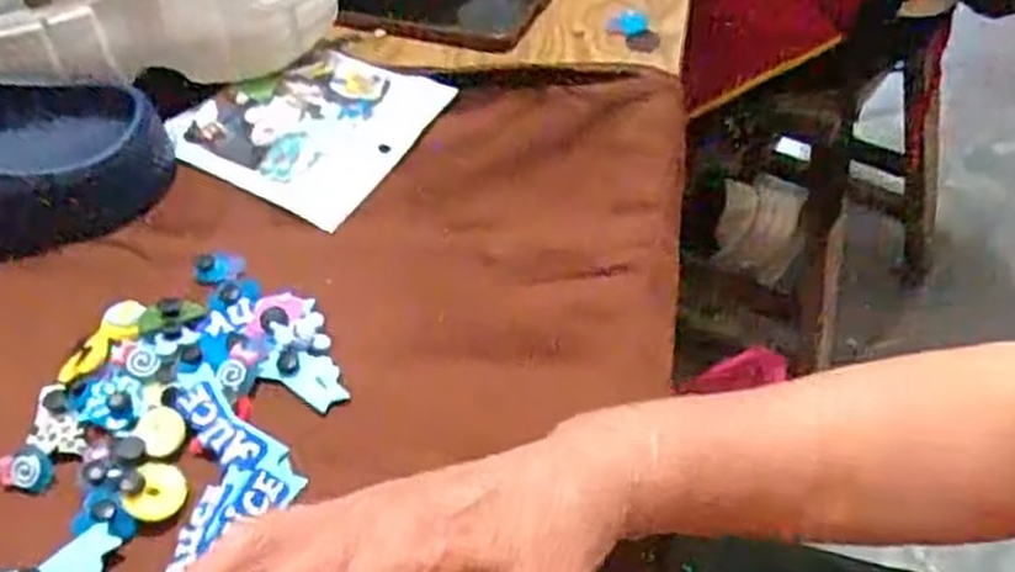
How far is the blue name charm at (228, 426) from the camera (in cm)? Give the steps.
Endpoints: (191, 374), (279, 460)
Physical size ≈ 5.2 cm
Size in the image = √((279 - 191)² + (460 - 374)²) = 123 px
Focal length ≈ 950 px
Depth = focal length × physical size / size in the image = 950 × 5.2 / 123 = 40.2 cm
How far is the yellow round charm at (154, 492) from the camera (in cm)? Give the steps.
Endpoints: (121, 497), (187, 497)
Physical size ≈ 2.7 cm
Size in the image = 187 - 121 = 66 px
Depth = focal length × physical size / size in the image = 950 × 2.7 / 66 = 38.9 cm
